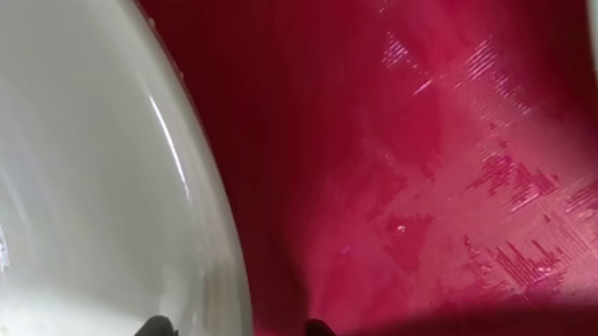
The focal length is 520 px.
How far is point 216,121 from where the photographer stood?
0.09 metres

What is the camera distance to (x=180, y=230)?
0.09 metres

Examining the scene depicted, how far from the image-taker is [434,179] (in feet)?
0.29

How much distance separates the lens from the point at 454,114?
0.276 ft

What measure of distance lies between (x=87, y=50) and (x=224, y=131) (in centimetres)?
2.6

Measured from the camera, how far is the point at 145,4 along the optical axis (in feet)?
0.27

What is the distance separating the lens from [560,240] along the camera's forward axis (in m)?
0.09

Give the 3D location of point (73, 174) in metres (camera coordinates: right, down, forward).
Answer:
(-0.041, 0.001, 0.090)

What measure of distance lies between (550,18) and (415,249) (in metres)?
0.04

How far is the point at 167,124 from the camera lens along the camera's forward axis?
8.7 cm

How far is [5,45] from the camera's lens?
82 mm

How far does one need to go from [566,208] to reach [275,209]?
0.05m

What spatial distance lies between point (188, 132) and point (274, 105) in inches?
0.60

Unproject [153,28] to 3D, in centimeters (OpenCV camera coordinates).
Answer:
(-2.4, -2.3, 8.3)

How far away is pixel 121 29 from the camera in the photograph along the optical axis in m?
0.08

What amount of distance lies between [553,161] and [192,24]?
60 millimetres

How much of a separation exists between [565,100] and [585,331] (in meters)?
0.04

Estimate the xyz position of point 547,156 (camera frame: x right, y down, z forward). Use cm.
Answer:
(3.8, -0.2, 8.5)
